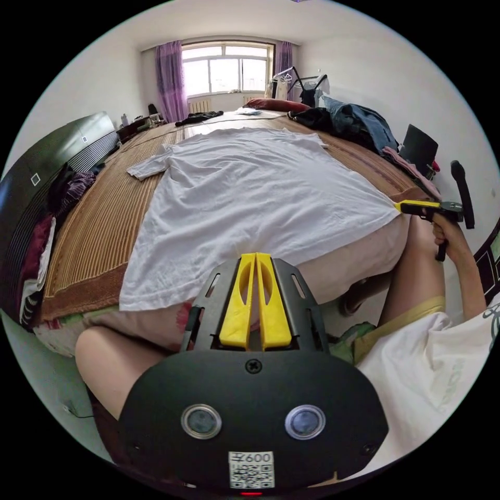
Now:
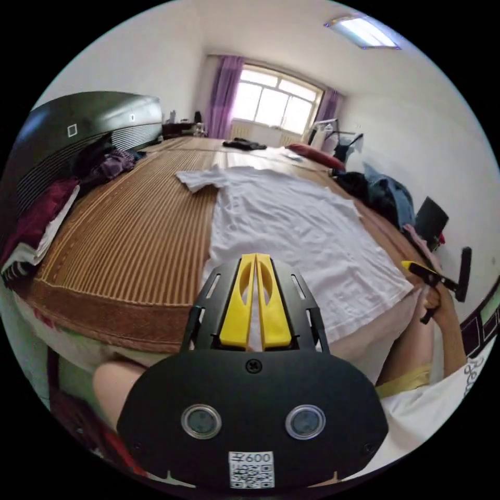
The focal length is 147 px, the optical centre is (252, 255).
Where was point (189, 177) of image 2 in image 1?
[137, 168]
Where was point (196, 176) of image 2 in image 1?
[143, 164]
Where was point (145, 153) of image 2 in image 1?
[104, 164]
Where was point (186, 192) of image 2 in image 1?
[136, 181]
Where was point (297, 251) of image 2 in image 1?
[228, 191]
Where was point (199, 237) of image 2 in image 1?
[138, 212]
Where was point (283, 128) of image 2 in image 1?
[243, 90]
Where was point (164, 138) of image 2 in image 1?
[122, 142]
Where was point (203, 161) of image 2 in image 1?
[153, 148]
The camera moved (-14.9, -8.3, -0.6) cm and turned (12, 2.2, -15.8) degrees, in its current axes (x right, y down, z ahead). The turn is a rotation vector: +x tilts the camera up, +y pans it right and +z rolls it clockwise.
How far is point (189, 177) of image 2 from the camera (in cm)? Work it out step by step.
Match in image 1: (137, 168)
Lens distortion: too large to triangulate
Depth ≈ 54.1 cm
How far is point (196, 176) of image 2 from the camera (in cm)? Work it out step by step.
Match in image 1: (143, 164)
Lens distortion: too large to triangulate
Depth ≈ 55.2 cm
